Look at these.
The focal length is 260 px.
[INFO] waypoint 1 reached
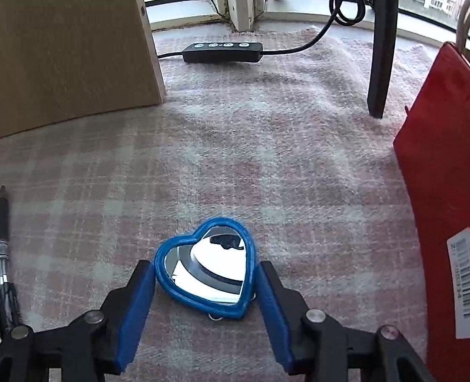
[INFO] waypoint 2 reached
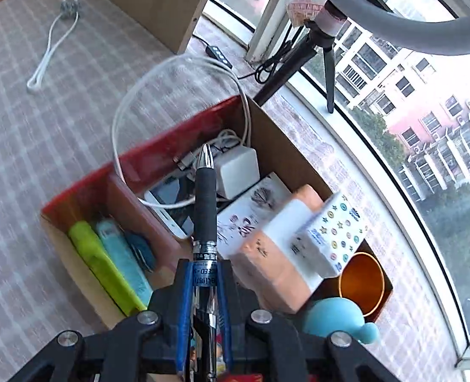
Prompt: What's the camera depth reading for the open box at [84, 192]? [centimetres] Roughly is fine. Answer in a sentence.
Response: I'd estimate 20 cm.

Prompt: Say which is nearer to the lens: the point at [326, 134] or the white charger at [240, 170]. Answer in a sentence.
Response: The white charger at [240, 170] is nearer the lens.

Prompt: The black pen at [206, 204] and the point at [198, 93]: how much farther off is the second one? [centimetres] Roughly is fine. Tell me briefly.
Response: Approximately 25 cm.

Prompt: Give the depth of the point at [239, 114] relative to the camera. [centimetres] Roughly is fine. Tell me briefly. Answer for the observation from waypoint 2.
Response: Estimated at 31 cm.

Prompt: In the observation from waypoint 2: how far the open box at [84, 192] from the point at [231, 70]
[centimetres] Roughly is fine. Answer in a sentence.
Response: It comes to 31 cm.

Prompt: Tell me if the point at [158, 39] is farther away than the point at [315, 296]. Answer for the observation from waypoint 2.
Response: Yes

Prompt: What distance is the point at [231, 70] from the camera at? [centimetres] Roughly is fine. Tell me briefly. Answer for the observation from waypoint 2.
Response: Close to 41 cm.

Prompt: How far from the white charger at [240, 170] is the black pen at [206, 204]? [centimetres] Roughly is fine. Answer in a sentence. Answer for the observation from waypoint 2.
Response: My estimate is 18 cm.

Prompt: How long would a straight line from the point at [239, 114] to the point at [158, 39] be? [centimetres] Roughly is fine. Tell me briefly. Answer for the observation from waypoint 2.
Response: approx 25 cm

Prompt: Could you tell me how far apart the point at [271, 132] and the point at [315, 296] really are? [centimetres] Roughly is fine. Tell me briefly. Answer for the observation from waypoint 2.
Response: Around 19 cm.

